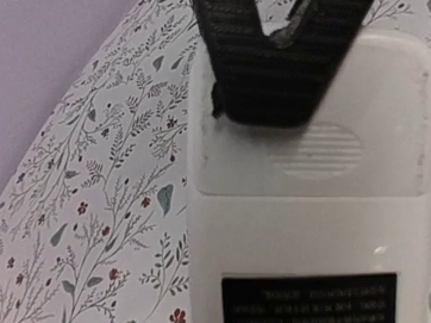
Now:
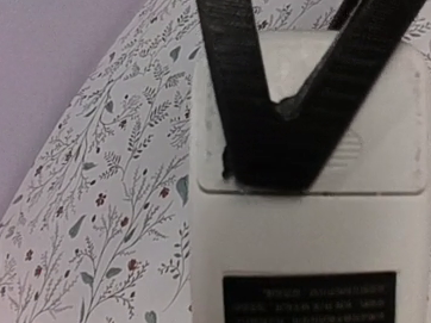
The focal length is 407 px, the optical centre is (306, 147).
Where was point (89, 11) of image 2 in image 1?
[74, 18]
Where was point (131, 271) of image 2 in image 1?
[112, 280]
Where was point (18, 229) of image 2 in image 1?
[0, 236]
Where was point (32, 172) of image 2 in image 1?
[14, 179]
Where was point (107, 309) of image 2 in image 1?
[89, 318]
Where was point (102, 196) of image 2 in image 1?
[84, 204]
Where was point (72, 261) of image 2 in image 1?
[53, 270]
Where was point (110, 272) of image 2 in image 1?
[91, 281]
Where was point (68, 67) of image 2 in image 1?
[51, 74]
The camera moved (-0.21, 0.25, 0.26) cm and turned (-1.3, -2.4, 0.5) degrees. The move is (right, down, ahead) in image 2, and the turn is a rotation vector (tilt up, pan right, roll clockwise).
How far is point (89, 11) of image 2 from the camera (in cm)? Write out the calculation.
In image 1: (74, 18)
Lens distortion: too large to triangulate
Estimated depth ≈ 60.5 cm
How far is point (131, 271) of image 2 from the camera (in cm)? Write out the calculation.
In image 1: (112, 280)
Lens distortion: too large to triangulate
Estimated depth ≈ 34.5 cm
